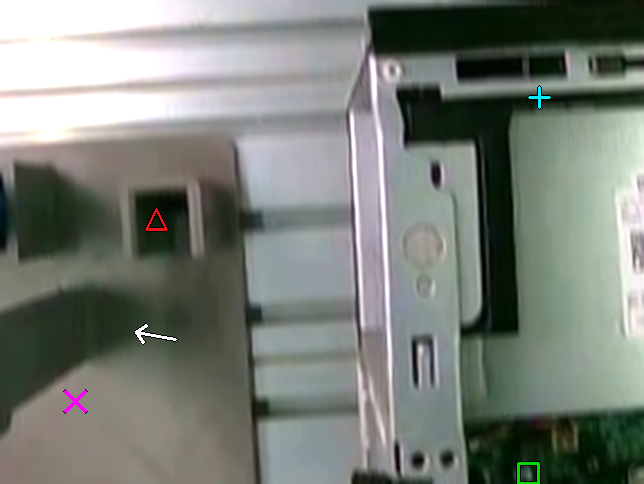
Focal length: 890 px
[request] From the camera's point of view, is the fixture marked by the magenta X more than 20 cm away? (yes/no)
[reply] Yes.
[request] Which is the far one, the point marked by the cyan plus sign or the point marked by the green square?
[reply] Looks like the point marked by the green square.
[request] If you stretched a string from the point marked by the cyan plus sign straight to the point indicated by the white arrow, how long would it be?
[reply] Straight line: 22.2 cm.
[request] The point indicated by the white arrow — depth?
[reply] Looks like 37.8 cm.
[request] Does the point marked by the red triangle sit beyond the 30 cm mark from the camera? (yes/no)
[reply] Yes.
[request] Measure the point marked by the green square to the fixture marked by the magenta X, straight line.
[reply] roughly 18.7 cm
